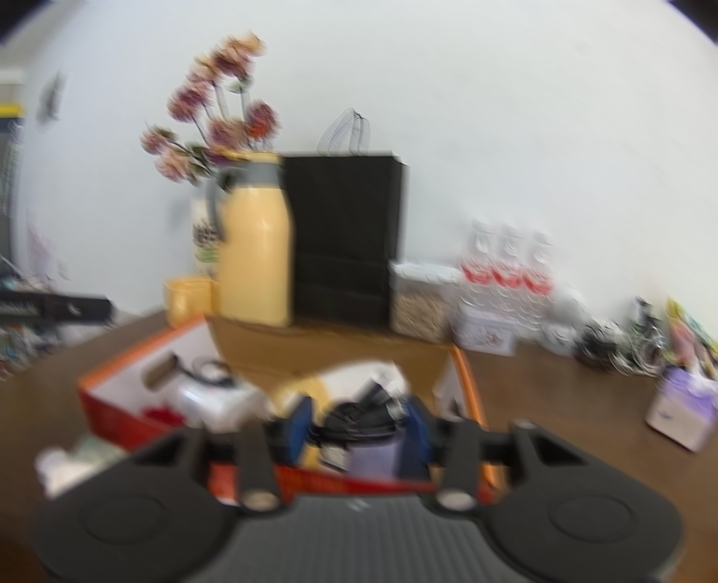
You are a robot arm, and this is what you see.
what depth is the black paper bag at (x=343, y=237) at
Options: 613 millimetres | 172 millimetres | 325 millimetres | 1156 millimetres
613 millimetres

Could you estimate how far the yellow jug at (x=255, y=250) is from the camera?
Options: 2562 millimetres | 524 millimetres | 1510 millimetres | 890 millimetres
524 millimetres

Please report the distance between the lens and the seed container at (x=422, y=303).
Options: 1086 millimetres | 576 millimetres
576 millimetres

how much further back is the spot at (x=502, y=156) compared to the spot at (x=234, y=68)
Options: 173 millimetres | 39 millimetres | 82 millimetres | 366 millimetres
173 millimetres

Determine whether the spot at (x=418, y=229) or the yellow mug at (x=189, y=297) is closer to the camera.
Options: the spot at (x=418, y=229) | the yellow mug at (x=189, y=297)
the yellow mug at (x=189, y=297)

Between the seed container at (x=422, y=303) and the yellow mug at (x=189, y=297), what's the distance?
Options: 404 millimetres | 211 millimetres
404 millimetres

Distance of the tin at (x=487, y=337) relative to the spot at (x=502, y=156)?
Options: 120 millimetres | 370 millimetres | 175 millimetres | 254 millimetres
370 millimetres

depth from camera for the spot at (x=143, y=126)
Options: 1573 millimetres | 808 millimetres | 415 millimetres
808 millimetres

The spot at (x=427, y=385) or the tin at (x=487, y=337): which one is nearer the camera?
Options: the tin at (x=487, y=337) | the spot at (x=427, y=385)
the spot at (x=427, y=385)

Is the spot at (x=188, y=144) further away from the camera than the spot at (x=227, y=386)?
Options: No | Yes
Yes

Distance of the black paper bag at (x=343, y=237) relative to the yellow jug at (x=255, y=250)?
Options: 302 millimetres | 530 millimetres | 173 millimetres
173 millimetres

